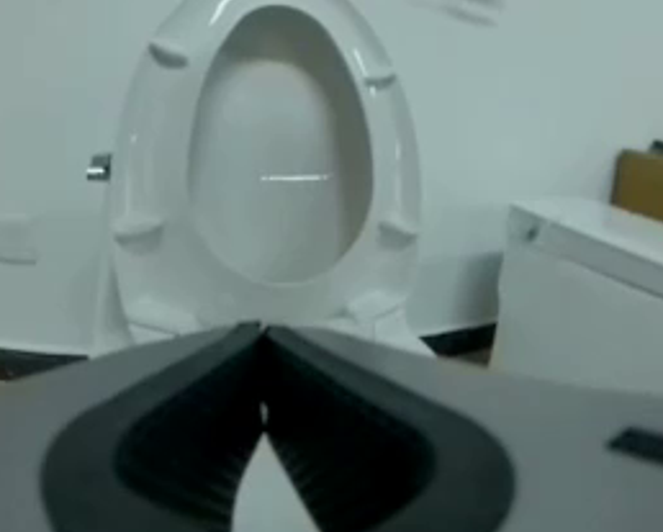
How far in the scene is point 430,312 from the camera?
1.109m

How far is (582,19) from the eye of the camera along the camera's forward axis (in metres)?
0.966

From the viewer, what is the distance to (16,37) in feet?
1.505

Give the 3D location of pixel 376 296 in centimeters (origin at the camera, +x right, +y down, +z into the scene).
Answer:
(5.3, 3.7, 47.2)

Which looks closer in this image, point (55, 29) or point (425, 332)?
point (55, 29)

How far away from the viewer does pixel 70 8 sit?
18.80 inches

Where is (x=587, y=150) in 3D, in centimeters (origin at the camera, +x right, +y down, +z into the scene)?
(85.3, -32.8, 116.0)

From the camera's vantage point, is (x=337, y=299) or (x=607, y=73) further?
(x=607, y=73)

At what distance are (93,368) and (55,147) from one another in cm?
70.9

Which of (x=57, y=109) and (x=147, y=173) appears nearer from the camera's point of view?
(x=147, y=173)

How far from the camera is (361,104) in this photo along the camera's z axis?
1.383ft

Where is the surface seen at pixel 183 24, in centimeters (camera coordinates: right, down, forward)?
(-14.9, -24.6, 32.3)

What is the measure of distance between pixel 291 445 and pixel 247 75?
41.2 cm

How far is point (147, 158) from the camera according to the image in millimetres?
328

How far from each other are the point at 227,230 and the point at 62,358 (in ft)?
2.065

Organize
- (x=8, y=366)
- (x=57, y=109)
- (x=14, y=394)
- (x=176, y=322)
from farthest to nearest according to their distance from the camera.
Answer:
(x=8, y=366) → (x=57, y=109) → (x=176, y=322) → (x=14, y=394)

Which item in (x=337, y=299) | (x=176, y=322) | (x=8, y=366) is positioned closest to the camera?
(x=176, y=322)

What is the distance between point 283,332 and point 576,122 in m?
1.337

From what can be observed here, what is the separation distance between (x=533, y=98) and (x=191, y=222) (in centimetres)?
103.1

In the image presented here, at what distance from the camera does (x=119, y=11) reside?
51.6cm

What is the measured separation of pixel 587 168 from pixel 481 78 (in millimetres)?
580

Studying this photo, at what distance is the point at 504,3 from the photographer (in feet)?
2.738

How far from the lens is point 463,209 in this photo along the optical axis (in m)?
1.015
